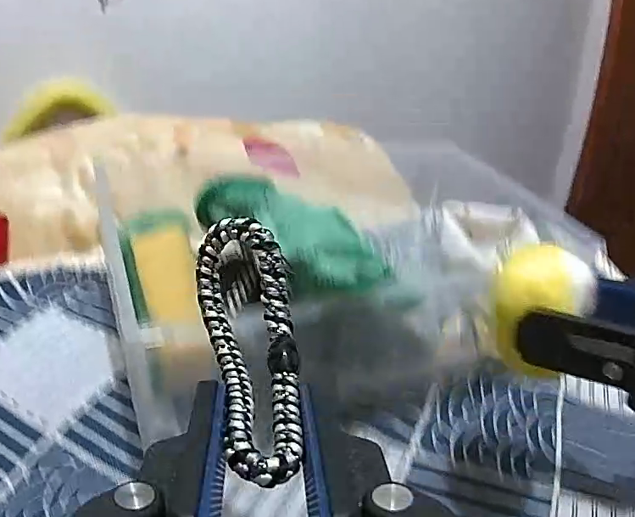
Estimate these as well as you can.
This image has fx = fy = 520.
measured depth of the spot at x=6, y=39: 1.18 metres.
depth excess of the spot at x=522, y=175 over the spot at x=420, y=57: 0.49 metres.
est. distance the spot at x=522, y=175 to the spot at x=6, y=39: 2.09 metres.
